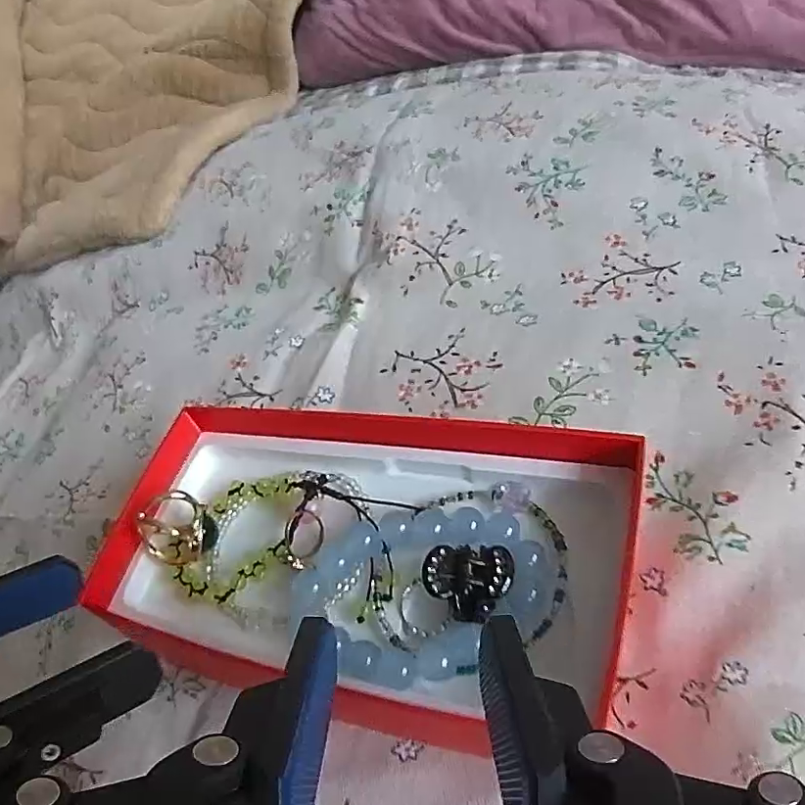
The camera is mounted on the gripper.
[request] Which is the far one, the red box or the small black clip?
[reply] red box
[request] How much jaw opening does the small black clip require (centimetres)?
[reply] 2.5
[request] Compute the depth of the beige blanket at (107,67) in camera coordinates. Give it in centimetres.
[reply] 54.5
